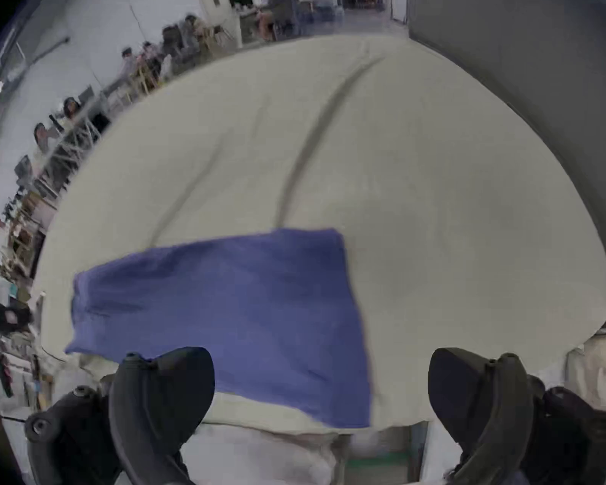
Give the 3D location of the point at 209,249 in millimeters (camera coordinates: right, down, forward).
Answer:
(-133, 10, 291)

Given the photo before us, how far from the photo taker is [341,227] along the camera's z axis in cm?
26.9

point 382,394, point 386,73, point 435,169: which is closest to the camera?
point 382,394

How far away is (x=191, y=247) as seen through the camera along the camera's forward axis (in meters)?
0.300

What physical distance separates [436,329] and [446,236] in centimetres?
11.8

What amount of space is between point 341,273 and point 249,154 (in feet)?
0.904

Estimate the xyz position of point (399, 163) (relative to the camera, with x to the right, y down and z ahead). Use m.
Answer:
(0.149, -0.126, 0.302)

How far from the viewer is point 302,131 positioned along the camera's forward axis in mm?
375

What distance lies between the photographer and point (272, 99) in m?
0.468

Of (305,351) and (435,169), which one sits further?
(435,169)

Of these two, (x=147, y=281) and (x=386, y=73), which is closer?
(x=147, y=281)

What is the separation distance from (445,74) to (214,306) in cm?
88.0

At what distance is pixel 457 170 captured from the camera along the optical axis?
10.96 inches

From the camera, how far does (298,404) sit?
186 mm

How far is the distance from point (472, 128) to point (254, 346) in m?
0.556

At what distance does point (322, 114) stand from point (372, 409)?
0.491 meters

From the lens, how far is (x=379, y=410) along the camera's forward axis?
0.547 ft

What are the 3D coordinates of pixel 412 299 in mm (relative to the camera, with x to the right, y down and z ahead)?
(121, 63, 213)

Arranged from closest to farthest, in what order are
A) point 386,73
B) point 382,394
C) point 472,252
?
point 382,394, point 472,252, point 386,73

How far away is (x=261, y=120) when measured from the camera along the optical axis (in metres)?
0.424

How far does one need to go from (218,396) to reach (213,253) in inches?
7.34

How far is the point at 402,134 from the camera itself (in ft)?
1.093

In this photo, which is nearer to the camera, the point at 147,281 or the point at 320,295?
the point at 320,295
